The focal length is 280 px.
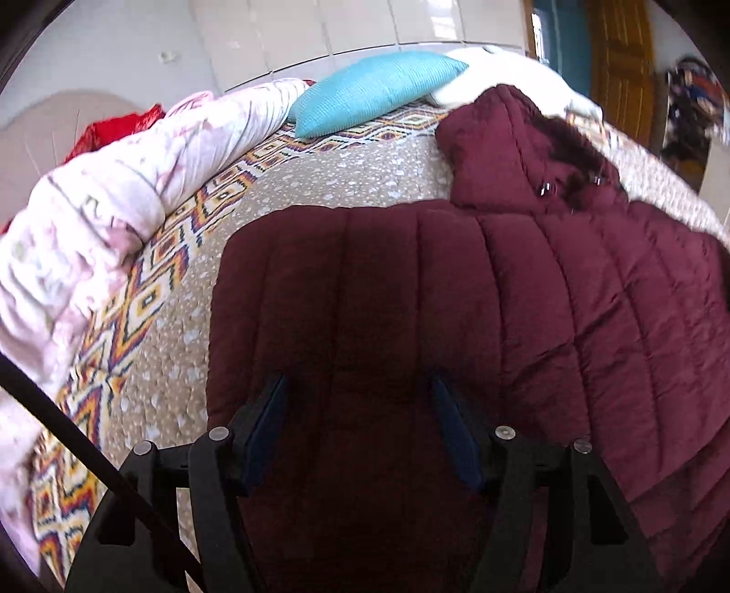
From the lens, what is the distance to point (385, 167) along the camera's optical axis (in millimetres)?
349

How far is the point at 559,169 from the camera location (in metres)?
0.200

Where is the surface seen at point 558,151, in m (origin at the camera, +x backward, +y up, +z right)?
(-0.225, 0.173, 0.222)

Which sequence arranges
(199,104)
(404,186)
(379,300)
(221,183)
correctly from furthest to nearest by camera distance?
(199,104) > (221,183) > (404,186) > (379,300)

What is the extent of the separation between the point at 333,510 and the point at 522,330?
0.105 metres

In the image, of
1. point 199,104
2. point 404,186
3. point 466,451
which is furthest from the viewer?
point 199,104

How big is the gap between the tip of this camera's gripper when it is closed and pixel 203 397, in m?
0.123

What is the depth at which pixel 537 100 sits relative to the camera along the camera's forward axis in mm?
458

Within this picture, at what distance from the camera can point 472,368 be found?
0.105 m

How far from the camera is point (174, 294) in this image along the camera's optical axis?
26.1cm

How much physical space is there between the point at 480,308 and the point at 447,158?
28.6cm

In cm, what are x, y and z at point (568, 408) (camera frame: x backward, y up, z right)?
(-8.6, -4.2, 8.4)

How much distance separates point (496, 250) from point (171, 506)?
0.557ft

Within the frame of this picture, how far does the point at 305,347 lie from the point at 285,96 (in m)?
0.906

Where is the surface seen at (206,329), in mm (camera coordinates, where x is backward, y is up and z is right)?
(-214, -22, -133)

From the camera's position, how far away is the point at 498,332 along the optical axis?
0.358ft

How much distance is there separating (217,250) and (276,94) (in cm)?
67.8

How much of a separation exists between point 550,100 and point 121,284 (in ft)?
3.316

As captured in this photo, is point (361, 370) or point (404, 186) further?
point (404, 186)

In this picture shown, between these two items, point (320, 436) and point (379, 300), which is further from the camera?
point (379, 300)

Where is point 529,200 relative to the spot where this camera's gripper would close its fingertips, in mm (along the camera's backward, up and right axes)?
(-61, 121, 139)

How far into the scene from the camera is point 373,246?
0.135m

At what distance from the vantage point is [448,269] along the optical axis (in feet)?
0.416

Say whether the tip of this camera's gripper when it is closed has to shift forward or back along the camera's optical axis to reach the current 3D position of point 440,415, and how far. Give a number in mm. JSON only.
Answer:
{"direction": "back", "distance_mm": 35}

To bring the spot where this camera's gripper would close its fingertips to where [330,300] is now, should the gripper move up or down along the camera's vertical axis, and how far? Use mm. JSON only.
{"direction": "up", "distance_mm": 36}

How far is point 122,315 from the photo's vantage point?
27.6 centimetres
